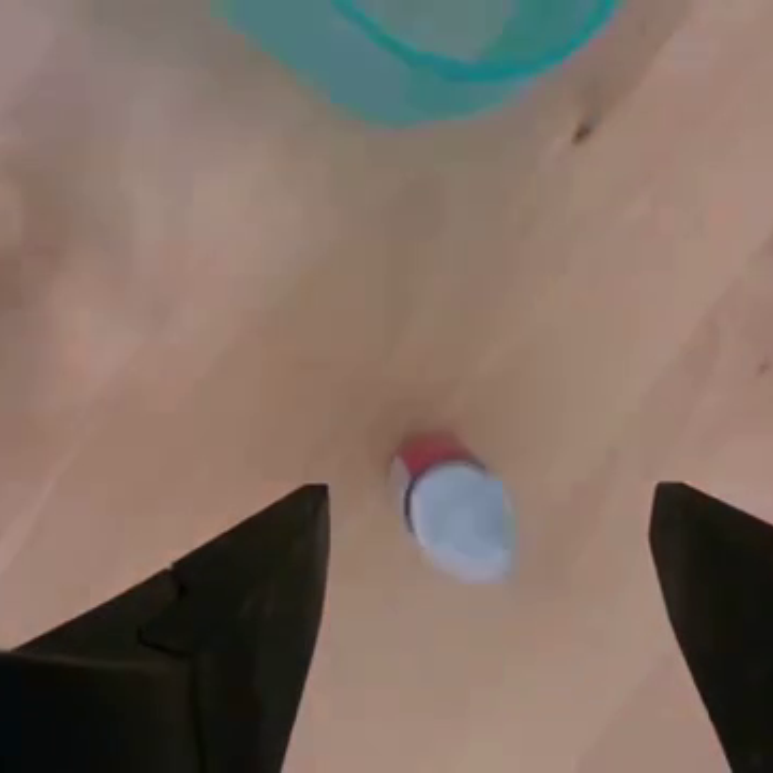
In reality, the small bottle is 19 mm wide.
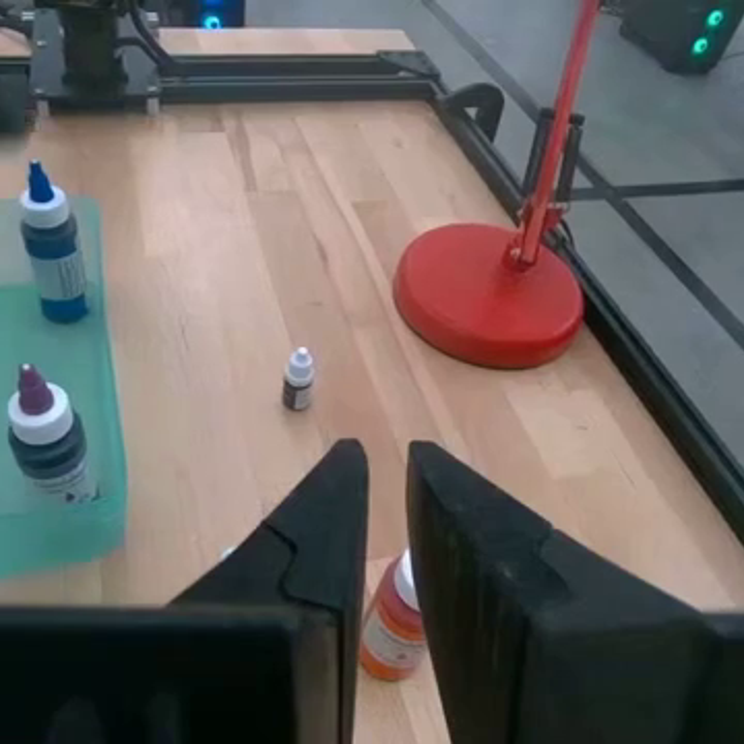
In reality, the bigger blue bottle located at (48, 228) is 32 mm wide.
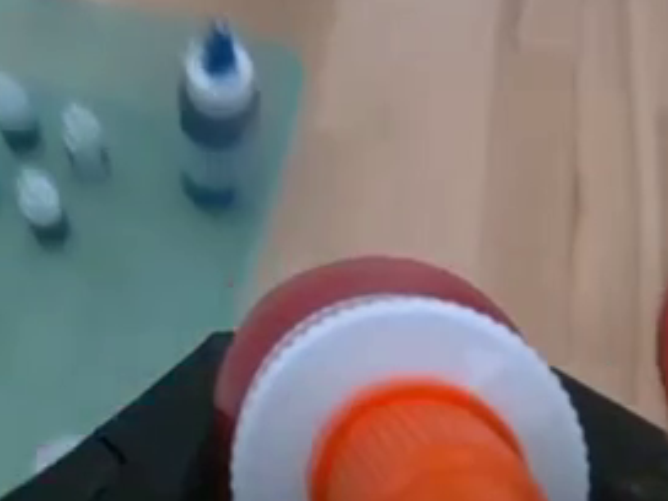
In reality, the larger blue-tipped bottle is 32 mm wide.
